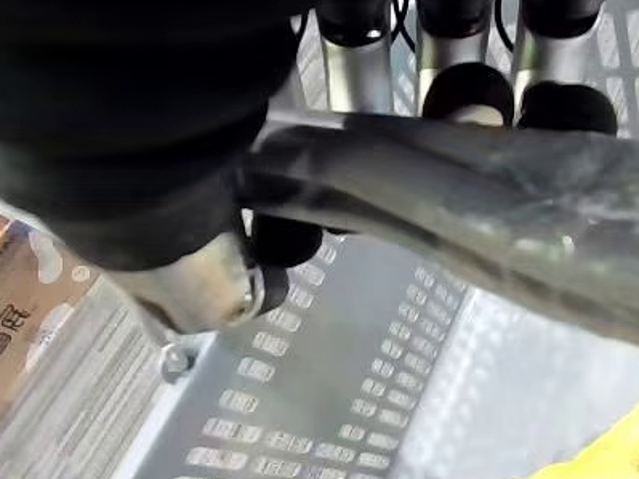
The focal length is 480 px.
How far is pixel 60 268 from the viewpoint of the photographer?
1.50 meters

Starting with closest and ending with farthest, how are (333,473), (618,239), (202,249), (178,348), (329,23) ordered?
(618,239) → (202,249) → (329,23) → (178,348) → (333,473)

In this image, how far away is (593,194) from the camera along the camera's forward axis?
0.07m

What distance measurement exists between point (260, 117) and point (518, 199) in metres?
0.04

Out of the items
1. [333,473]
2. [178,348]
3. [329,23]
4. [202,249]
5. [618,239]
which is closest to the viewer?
[618,239]

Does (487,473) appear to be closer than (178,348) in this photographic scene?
No

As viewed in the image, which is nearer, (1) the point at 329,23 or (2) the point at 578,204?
(2) the point at 578,204

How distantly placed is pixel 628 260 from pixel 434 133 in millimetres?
37

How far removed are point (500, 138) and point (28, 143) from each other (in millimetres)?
67

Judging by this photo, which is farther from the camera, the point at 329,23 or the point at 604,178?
the point at 329,23

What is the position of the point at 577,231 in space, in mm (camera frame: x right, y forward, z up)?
(36, 64, 1)

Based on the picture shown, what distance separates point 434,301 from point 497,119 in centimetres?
23.3

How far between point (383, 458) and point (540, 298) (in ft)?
0.93

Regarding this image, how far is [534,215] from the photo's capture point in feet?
0.22

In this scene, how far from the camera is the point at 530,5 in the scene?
9.6 cm

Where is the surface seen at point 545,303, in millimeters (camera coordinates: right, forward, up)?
(33, 69, -9)

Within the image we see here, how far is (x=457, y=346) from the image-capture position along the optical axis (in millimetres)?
341

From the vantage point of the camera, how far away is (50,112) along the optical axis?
5.5cm

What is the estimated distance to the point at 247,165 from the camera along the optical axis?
9.6cm

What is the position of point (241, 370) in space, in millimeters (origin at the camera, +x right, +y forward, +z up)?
(-34, 222, -58)

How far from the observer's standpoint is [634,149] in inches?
2.75

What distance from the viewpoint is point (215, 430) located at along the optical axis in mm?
218

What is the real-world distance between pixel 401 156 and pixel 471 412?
0.947 feet
